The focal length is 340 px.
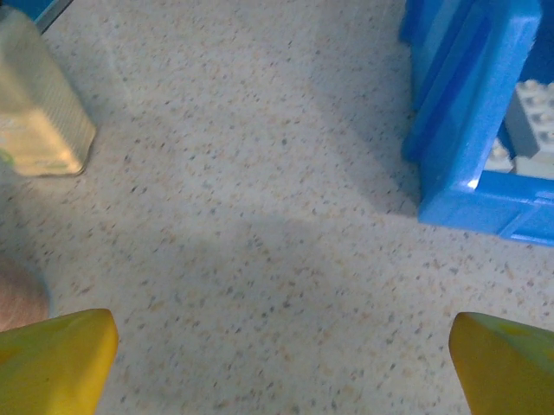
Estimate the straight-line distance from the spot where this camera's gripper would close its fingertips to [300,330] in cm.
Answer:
7.8

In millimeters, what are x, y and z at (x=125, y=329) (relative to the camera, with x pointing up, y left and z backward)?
(-60, 74, -164)

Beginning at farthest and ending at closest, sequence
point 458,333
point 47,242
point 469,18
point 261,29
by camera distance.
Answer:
point 261,29 → point 47,242 → point 469,18 → point 458,333

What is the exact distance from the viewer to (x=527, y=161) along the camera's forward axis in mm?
204

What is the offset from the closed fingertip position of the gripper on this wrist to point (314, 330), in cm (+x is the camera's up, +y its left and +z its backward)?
(-2.7, -1.7, -7.3)

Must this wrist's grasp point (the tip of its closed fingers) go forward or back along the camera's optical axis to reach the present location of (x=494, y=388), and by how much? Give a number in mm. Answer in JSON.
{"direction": "back", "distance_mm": 19}

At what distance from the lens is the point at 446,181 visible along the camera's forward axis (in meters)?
0.145

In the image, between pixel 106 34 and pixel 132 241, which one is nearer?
pixel 132 241

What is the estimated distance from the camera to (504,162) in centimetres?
19.6

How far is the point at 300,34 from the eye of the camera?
0.296 meters

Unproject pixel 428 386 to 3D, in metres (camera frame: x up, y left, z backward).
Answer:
(-0.083, -0.070, -0.154)

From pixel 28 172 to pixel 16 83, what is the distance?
0.221 ft

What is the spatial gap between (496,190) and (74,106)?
22.7 centimetres

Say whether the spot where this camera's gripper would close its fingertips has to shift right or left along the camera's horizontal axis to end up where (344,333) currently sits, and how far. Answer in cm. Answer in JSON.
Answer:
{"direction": "right", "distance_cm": 3.2}

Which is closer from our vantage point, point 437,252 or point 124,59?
point 437,252

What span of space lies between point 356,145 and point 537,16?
123mm

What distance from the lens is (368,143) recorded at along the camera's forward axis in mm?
231

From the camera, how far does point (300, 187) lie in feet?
0.690

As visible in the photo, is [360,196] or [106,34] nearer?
[360,196]

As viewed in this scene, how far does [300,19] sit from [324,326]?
0.891 ft

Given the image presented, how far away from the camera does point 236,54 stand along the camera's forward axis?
0.278m

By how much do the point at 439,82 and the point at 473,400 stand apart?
0.142 meters

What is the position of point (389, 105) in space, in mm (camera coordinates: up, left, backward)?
(76, -85, -251)

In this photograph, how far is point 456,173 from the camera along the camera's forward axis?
140 millimetres

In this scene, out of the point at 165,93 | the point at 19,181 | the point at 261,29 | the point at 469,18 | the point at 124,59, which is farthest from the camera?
the point at 261,29

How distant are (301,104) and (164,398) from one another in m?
0.202

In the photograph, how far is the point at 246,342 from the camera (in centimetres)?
16.2
